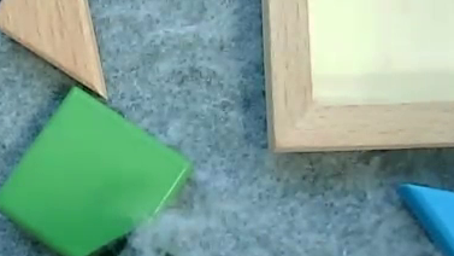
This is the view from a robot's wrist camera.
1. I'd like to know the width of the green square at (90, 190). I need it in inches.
The real width of the green square at (90, 190) is roughly 1.3 inches.
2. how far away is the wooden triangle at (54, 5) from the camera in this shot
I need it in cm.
From the viewpoint of this photo, the wooden triangle at (54, 5) is 13.4 centimeters away.
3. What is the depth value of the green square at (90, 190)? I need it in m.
In this image, the depth of the green square at (90, 190) is roughly 0.129 meters.
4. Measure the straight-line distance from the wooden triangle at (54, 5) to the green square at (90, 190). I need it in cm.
The distance from the wooden triangle at (54, 5) to the green square at (90, 190) is 4.7 centimeters.
